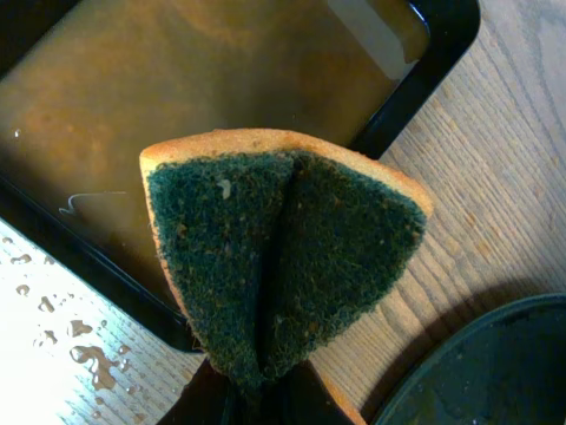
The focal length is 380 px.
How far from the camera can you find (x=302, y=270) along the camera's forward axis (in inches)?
2.61

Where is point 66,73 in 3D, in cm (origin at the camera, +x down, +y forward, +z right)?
(-7.5, 19.9, -11.8)

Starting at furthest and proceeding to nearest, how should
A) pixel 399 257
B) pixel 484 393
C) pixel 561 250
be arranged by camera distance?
pixel 561 250, pixel 484 393, pixel 399 257

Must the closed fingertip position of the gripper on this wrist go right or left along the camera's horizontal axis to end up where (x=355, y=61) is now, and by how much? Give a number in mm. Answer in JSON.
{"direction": "right", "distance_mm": 55}

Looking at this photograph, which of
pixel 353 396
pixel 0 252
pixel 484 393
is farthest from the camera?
pixel 484 393

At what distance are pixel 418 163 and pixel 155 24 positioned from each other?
0.20 metres

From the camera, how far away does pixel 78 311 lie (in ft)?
0.69

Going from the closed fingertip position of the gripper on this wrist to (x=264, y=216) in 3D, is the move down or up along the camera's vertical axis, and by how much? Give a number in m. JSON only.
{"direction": "up", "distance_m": 0.033}

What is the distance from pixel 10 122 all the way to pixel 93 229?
0.07 meters

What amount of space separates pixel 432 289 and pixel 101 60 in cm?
26.7

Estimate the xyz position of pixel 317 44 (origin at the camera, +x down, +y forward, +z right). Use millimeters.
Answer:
(-107, 246, 22)

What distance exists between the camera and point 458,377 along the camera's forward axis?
11.66 inches

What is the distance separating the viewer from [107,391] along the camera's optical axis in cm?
22.0

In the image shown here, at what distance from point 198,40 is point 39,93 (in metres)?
0.09

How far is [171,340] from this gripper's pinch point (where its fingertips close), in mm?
122

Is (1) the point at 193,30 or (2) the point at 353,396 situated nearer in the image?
(1) the point at 193,30

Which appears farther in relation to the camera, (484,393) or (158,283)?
(484,393)

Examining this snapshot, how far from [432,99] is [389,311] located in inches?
6.06

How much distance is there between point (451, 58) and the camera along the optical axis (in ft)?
0.79

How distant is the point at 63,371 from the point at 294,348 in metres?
0.20

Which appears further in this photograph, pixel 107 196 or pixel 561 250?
pixel 561 250

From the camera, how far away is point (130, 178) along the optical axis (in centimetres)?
21.4

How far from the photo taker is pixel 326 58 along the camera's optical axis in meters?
0.25

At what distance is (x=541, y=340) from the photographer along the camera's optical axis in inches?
12.46

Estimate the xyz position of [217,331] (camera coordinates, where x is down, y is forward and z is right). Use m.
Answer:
(0.020, 0.064, -0.011)

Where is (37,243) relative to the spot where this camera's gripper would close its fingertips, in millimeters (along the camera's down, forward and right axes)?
(-19, 79, -109)

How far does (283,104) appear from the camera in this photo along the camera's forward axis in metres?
0.24
